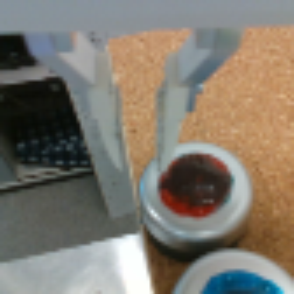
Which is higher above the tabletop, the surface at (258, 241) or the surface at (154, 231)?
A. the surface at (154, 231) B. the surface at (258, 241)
A

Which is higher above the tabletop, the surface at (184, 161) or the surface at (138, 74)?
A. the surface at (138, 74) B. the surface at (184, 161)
B

